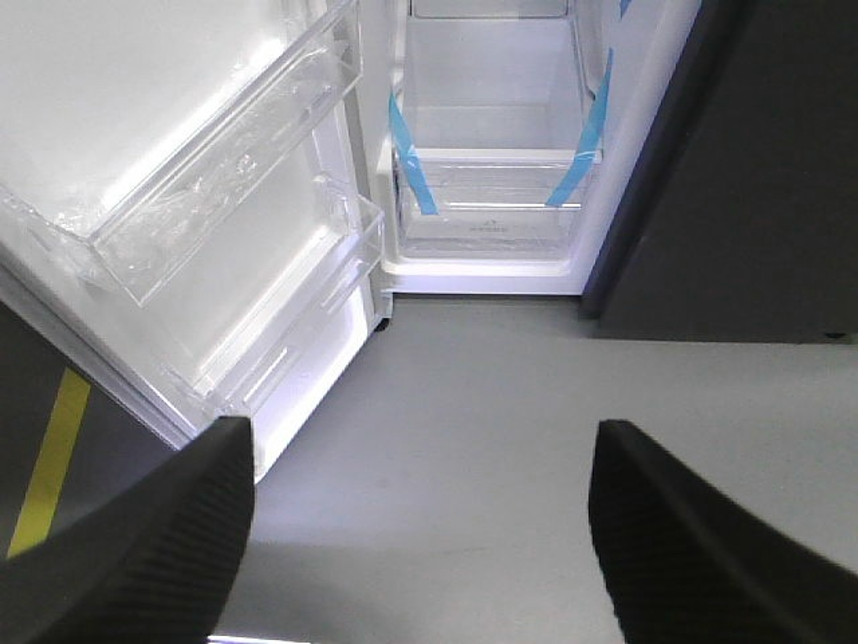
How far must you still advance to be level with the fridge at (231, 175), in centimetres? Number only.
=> 37.7
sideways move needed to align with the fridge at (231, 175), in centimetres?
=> left 14.1
